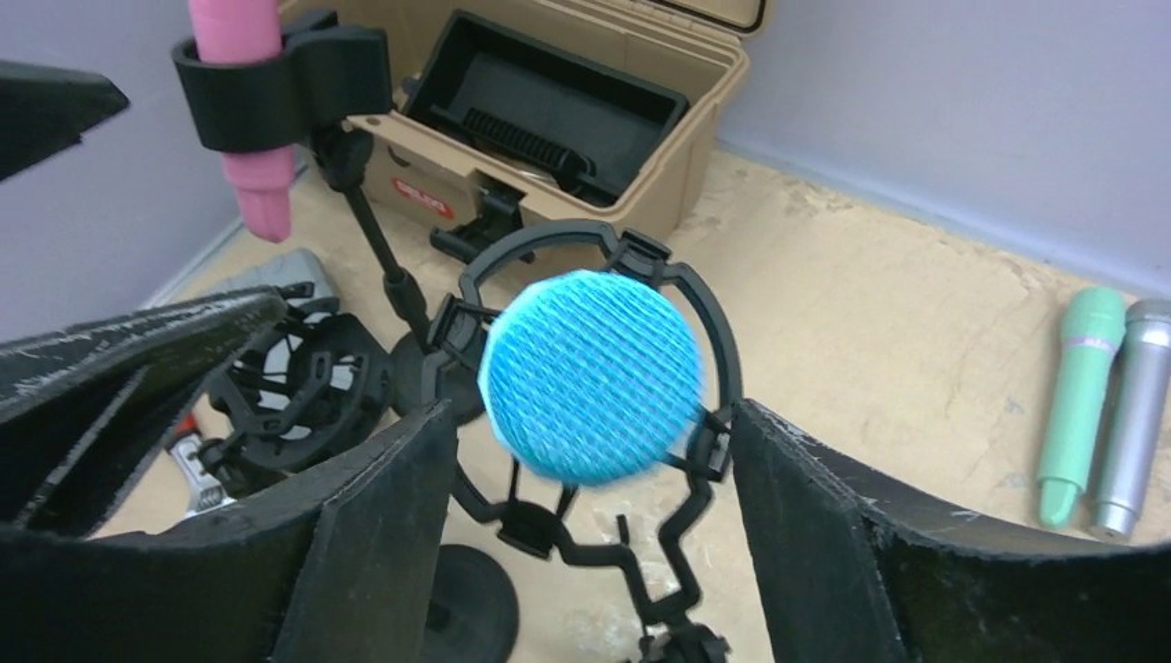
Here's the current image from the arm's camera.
After a quarter turn clockwise of the image, which of the pink microphone at column 265, row 180 or the green microphone at column 1095, row 316 lies closer to the right edge? the pink microphone
To spot the green microphone at column 1095, row 316 near the end of an edge-to-edge sweep of the photo, should the sweep begin at the left or right edge? left
To shift a digital zoom from framing the pink microphone at column 265, row 180 to framing the green microphone at column 1095, row 316, which horizontal direction must the view pan in the image, right or left? right
Does the blue microphone at column 591, row 366 sit sideways between the pink microphone at column 265, row 180 and the image's right edge? yes
Cutting a taut straight cable from the camera to each object, which object, the green microphone at column 1095, row 316 or the pink microphone at column 265, row 180, gets the longer cable? the green microphone
If this photo were converted to a disparity image with closer points shown lighter, which would be darker, the pink microphone at column 265, row 180 or the green microphone at column 1095, row 316? the green microphone
